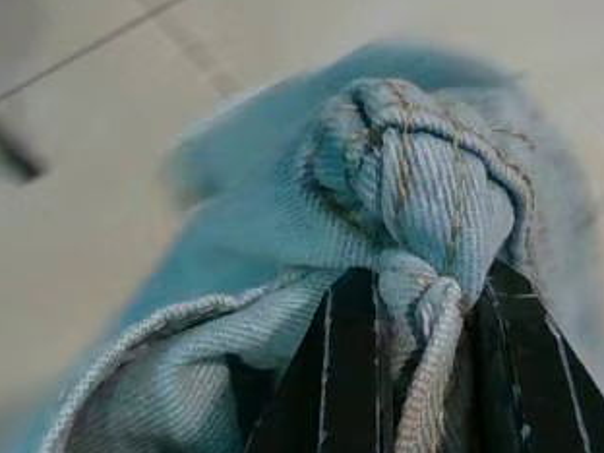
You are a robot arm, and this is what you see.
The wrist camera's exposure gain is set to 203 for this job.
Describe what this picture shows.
A black two-fingered gripper pinches a bunched light blue denim item above a pale, blurry tiled surface.
Give the 3D distance separating pixel [591, 440] and the light blue denim garment near [417, 169].
4.1 centimetres.
Camera-to-light blue denim garment near [417, 169] range?
10.0 centimetres.
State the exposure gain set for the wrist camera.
The wrist camera's exposure gain is set to 203.
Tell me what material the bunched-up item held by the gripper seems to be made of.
Denim fabric
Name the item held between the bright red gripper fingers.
The gripper fingers are black, not red; they hold a light blue cloth item.
